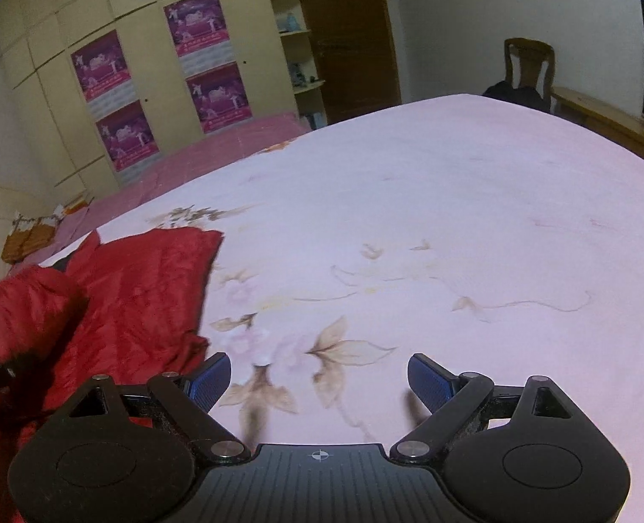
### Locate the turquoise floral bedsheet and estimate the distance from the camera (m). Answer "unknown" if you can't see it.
unknown

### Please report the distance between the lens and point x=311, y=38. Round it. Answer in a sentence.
The estimated depth of point x=311, y=38 from the camera is 2.15 metres.

